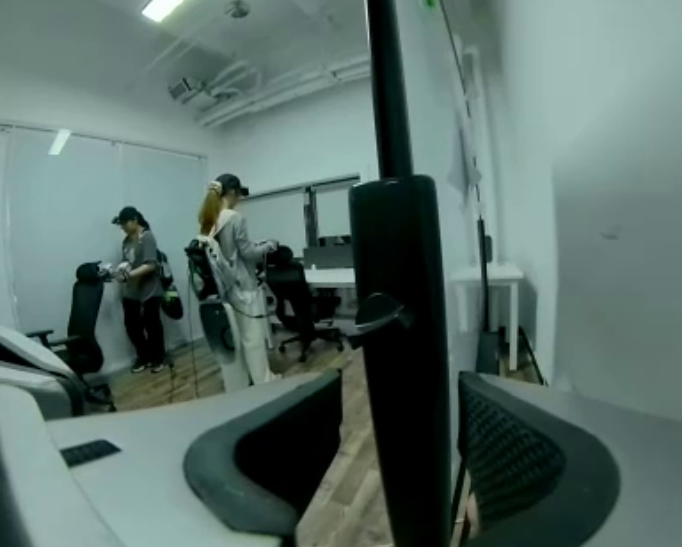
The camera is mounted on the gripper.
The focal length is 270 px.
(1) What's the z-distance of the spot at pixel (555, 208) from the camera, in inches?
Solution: around 42.9 inches
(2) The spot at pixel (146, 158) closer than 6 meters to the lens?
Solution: yes
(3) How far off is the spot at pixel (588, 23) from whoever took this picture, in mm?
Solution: around 373 millimeters
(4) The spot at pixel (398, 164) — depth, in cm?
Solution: around 11.0 centimeters
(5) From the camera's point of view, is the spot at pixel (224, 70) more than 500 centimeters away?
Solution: no
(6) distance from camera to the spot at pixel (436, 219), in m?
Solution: around 0.100 meters
